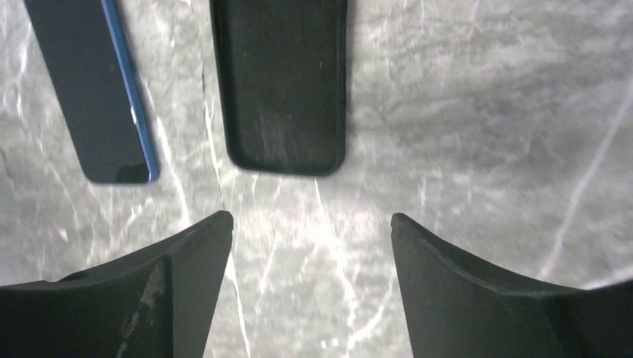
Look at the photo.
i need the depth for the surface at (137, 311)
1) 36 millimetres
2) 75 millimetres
2
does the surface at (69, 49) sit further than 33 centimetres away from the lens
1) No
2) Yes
1
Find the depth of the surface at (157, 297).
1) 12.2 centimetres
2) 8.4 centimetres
2
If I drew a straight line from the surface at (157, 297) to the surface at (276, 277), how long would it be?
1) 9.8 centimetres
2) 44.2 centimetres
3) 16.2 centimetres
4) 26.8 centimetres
3
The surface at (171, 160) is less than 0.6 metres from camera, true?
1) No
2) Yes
2
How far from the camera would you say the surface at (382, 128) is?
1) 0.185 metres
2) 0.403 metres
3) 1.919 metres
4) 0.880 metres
1
